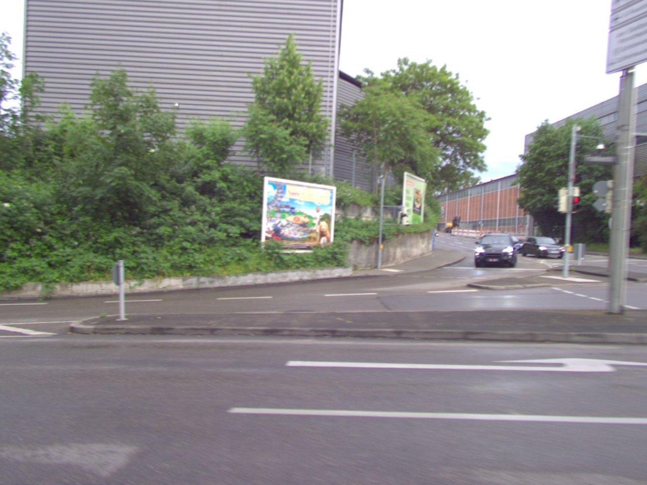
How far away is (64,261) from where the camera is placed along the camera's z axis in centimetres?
1552

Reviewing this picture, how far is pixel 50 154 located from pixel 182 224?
6.59 m

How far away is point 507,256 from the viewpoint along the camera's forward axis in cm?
2410

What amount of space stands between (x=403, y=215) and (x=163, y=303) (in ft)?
42.8

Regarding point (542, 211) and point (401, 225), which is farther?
point (542, 211)

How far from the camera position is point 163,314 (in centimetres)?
1083

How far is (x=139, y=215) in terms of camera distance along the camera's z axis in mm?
17255

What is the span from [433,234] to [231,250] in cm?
1753

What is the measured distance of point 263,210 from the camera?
68.4 ft

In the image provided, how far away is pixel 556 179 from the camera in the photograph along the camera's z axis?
2386 inches

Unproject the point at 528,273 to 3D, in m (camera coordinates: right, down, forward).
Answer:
(9.05, 1.35, 21.30)

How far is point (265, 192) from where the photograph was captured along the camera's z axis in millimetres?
18436

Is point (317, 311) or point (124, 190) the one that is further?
point (124, 190)

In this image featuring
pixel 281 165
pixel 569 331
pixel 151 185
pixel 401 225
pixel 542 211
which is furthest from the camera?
pixel 542 211

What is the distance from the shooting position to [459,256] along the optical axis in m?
35.0

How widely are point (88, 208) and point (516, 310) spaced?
44.2 ft

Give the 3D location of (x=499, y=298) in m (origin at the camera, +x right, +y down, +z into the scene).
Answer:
(4.64, 1.44, 12.69)

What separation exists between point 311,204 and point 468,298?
29.6 feet

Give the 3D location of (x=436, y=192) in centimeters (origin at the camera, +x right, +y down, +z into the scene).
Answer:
(944, -404, 4017)

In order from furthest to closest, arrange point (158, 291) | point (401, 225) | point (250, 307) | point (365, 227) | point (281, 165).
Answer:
point (401, 225), point (365, 227), point (281, 165), point (158, 291), point (250, 307)

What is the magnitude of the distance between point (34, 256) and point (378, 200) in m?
18.0

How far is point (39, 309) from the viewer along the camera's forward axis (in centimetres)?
1271
